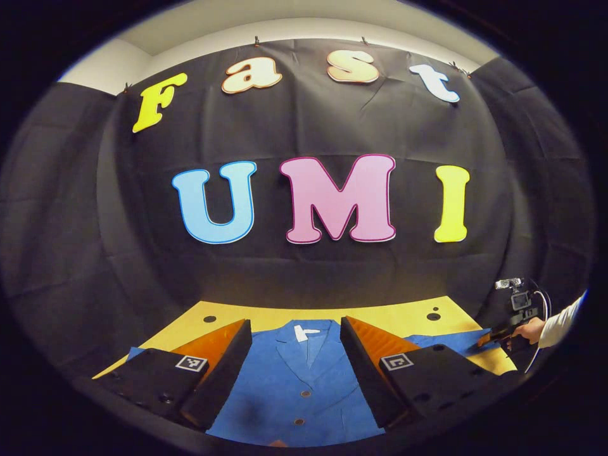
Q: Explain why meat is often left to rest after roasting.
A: Resting helps the meat keep its juices when it is cut.
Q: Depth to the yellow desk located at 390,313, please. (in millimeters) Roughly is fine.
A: About 668 mm.
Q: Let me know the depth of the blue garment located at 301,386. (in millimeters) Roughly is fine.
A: About 347 mm.
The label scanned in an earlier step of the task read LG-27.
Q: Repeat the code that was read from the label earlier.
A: LG-27
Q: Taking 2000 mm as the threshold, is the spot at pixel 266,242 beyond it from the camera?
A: Nope.
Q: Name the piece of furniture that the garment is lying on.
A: A yellowish table
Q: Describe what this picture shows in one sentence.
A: A fisheye view shows a blue collared garment laid on a yellowish table between two gripper fingers, with colorful letters on a black curtain behind and a hand holding a device at the right.
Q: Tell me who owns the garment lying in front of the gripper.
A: I can't tell from the photo who owns it.
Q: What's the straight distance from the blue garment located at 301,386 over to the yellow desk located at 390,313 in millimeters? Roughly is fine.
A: About 470 mm.
